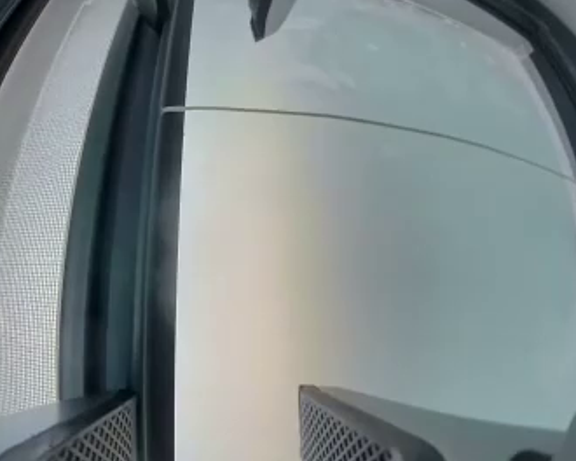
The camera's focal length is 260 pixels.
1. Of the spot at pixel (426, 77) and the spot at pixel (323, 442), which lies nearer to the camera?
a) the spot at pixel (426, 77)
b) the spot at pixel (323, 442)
b
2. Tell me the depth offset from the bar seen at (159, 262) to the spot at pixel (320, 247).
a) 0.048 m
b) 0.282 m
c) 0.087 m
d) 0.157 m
c
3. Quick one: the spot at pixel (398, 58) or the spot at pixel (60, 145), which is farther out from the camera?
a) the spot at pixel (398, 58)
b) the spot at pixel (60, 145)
a
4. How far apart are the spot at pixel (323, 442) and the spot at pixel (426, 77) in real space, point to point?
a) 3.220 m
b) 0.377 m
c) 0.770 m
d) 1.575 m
b
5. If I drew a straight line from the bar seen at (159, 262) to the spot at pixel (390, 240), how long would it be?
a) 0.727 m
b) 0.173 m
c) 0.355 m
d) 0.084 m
b
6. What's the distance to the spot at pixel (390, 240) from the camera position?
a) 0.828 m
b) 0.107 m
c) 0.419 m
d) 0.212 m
d
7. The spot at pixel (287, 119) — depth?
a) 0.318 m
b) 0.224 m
b
